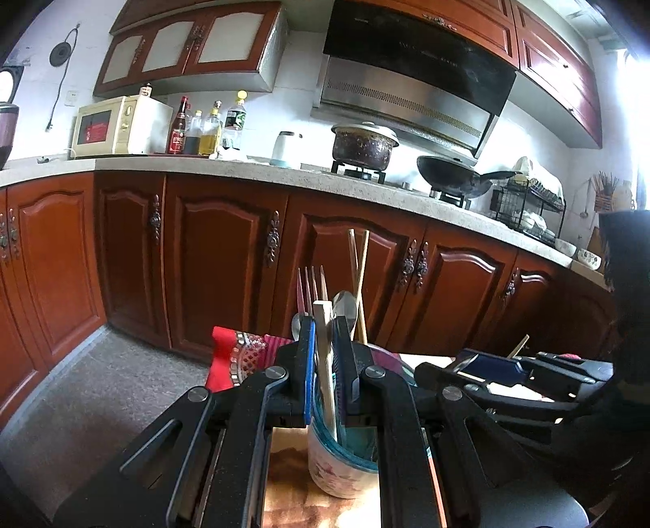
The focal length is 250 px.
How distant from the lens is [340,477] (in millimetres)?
145

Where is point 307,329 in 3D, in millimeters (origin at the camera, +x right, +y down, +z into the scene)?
(-6, 28, 106)

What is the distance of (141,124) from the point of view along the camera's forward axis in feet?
2.53

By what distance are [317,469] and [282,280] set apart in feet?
1.96

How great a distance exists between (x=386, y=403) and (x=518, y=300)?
40.25 inches

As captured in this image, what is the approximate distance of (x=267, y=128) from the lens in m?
1.09

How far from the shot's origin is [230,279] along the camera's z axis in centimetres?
73.9

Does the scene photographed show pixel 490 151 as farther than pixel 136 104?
Yes

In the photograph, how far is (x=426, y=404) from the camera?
0.215 ft

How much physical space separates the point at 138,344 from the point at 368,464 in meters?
1.17

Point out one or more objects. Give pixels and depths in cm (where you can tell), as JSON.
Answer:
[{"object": "pot", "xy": [362, 146], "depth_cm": 76.0}, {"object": "dish rack", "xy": [524, 207], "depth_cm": 103.0}, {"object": "wok", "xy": [455, 175], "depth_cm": 78.1}, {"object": "pale chopstick", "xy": [325, 358], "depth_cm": 12.2}, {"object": "microwave", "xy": [118, 126]}, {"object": "cup", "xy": [337, 467], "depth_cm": 14.0}]

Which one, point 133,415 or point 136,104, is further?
point 136,104

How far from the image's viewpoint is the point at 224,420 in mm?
62

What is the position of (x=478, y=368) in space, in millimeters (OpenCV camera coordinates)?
(111, 72, 141)

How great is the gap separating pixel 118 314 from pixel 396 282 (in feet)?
3.71

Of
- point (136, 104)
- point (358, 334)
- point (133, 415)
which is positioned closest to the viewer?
point (358, 334)

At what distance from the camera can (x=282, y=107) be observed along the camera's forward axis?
1052 mm

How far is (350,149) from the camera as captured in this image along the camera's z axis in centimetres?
78.0
